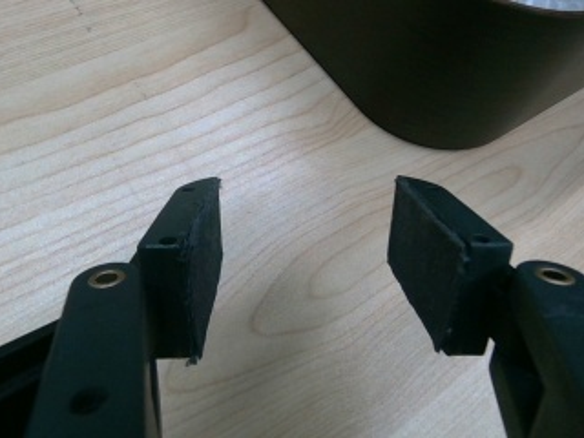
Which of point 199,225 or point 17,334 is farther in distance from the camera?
point 17,334

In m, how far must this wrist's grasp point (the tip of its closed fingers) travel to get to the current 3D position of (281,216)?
0.034

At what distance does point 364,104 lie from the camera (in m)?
0.161

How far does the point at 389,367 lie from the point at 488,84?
3.75 inches

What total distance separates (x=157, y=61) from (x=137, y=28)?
22mm

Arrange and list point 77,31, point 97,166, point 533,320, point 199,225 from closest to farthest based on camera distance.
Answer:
1. point 533,320
2. point 199,225
3. point 97,166
4. point 77,31

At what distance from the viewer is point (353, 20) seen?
0.143 m

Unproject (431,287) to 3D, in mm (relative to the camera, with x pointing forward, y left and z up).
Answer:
(87, -30, -15)

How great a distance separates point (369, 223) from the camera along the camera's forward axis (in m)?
0.144

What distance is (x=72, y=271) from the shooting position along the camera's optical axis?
0.124 meters

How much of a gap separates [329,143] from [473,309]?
0.312ft

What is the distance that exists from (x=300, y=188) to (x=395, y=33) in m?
0.061

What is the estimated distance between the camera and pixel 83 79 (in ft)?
0.516

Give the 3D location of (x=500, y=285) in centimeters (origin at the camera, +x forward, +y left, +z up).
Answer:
(7.6, -4.0, -1.3)

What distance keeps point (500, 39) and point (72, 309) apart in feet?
0.413

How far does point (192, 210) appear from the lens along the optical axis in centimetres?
8.8

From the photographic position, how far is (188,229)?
8.0 cm

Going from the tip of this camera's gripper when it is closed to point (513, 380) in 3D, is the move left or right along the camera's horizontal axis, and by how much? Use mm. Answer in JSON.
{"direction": "right", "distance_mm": 36}

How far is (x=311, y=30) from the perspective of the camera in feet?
0.548

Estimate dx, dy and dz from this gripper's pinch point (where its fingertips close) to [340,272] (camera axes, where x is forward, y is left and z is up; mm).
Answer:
(27, -15, -23)

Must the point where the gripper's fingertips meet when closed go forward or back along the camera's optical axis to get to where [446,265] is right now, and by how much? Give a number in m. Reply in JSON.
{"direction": "back", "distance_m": 0.028}

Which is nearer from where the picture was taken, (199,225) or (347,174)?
(199,225)

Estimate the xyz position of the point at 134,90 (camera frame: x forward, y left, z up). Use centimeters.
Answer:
(15.8, 6.4, 5.2)

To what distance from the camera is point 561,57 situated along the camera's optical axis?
12.2cm

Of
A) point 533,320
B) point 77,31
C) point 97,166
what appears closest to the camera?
point 533,320

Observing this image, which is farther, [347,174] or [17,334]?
[347,174]

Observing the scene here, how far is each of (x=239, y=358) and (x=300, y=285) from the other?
3.0cm
